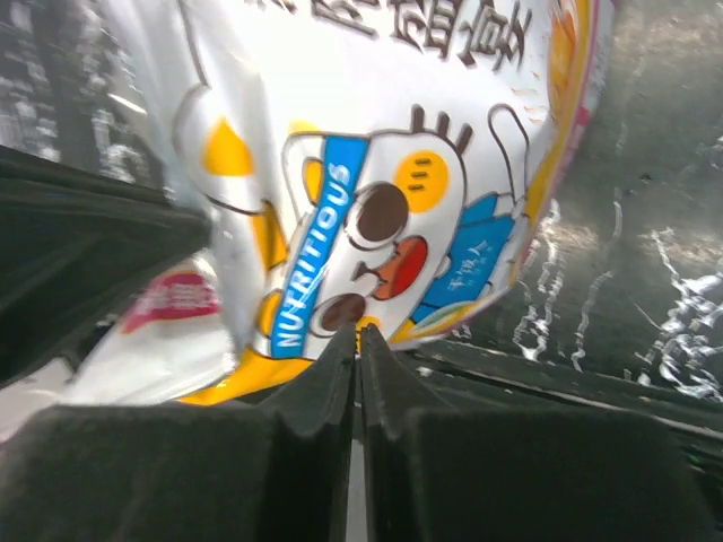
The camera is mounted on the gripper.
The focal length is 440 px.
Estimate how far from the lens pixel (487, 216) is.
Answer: Approx. 193 mm
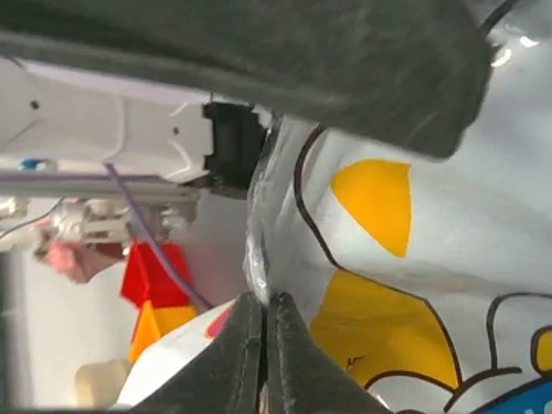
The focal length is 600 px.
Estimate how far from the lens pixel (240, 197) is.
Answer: Approx. 608 mm
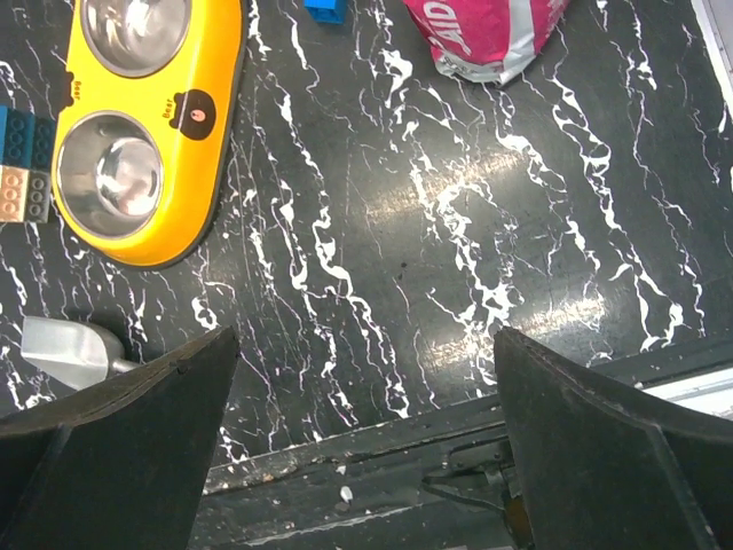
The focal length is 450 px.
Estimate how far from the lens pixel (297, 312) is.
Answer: Approx. 504 mm
